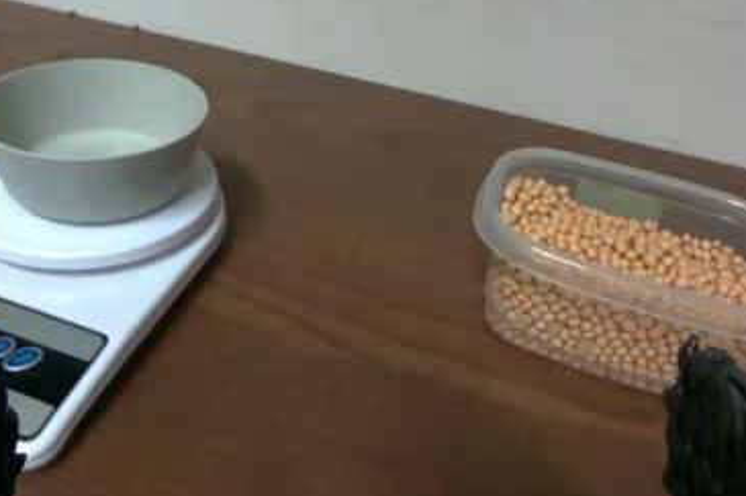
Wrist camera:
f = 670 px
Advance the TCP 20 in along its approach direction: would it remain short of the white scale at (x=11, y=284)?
No
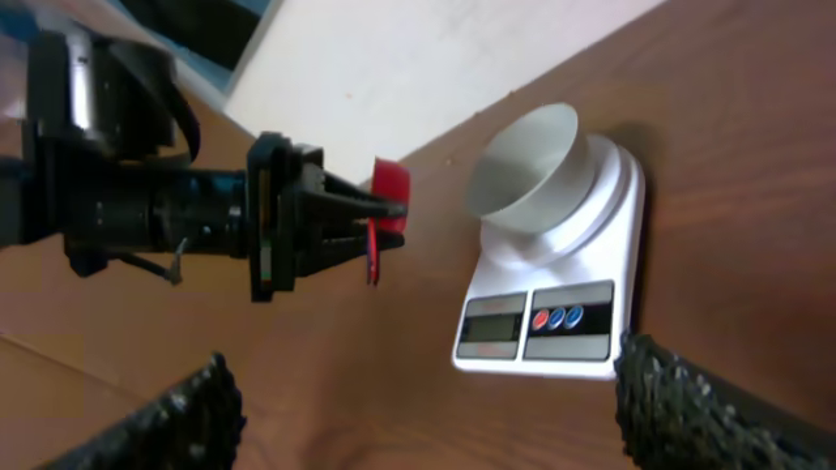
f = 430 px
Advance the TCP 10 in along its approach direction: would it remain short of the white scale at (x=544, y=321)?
No
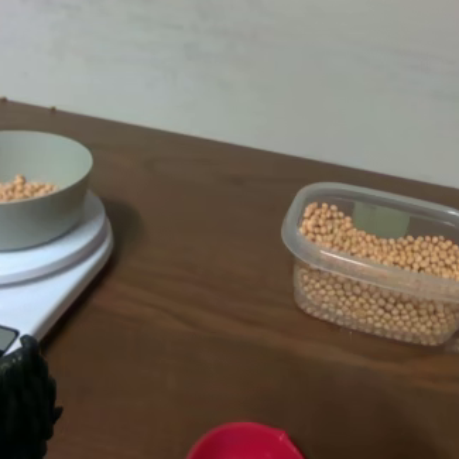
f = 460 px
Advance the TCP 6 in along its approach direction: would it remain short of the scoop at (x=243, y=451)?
No
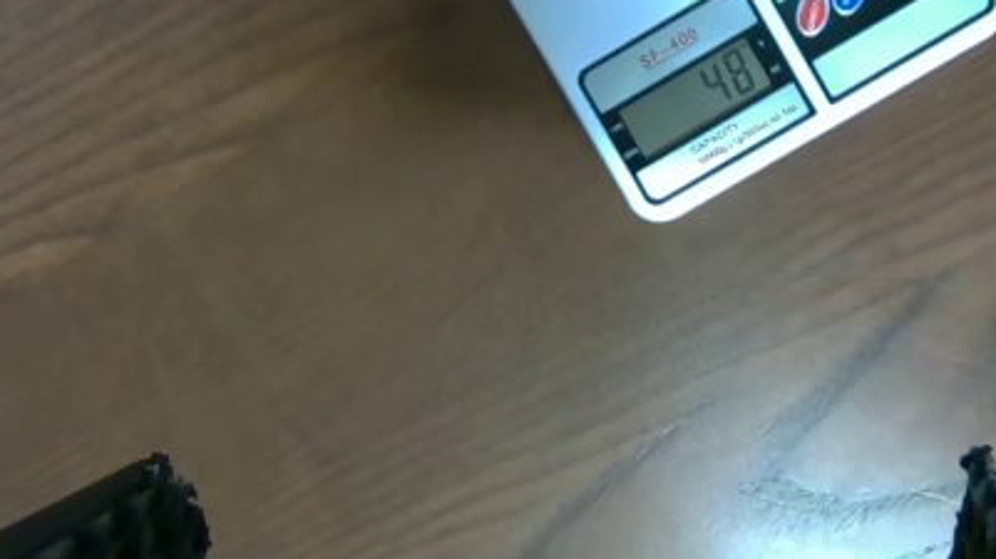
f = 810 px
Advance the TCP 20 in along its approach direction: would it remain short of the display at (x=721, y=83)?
No
